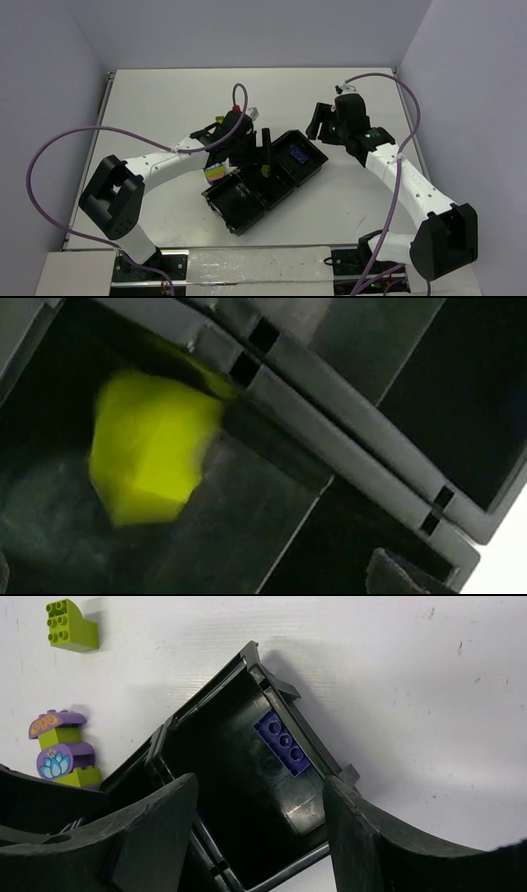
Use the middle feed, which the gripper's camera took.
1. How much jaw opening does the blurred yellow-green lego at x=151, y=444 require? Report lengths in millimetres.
approx. 33 mm
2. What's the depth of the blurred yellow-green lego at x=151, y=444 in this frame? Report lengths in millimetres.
approx. 179 mm
